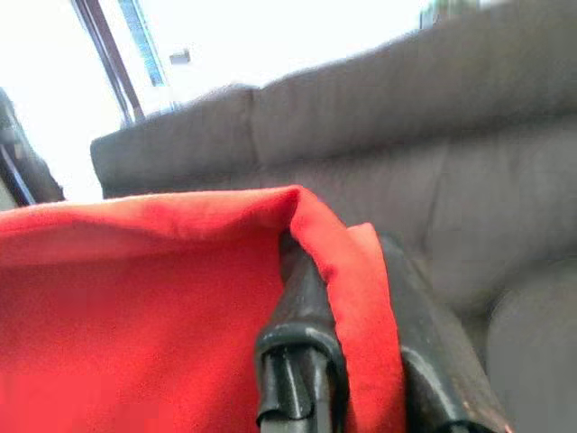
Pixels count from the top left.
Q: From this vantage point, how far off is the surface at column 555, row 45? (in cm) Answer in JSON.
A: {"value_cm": 50.9}
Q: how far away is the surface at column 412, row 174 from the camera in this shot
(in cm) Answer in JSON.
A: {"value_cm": 66.4}
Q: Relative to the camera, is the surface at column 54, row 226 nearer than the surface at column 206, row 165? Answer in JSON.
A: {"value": true}
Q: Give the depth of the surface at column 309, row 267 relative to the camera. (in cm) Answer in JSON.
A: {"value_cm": 6.6}
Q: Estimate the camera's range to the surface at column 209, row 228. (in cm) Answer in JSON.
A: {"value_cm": 7.9}
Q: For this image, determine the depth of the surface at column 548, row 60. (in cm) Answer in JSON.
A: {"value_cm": 51.5}
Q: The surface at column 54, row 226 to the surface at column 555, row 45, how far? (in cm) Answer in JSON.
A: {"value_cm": 64.5}
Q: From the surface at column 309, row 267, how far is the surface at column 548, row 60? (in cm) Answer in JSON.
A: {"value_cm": 61.9}
